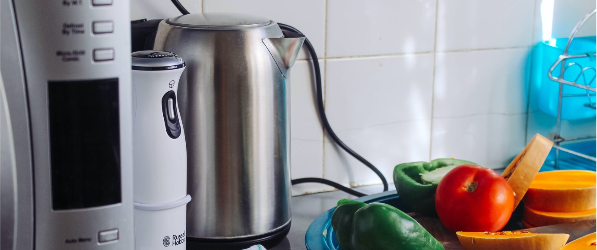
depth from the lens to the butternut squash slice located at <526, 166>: That's 97.0 cm.
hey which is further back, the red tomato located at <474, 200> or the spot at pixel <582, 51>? The spot at pixel <582, 51> is further.
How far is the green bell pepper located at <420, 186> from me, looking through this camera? Estimated at 98.0 cm.
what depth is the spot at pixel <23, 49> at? Close to 67.4 cm.
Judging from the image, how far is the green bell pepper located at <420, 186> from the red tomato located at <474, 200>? Around 7.5 cm.
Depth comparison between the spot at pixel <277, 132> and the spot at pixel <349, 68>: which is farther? The spot at pixel <349, 68> is further away.
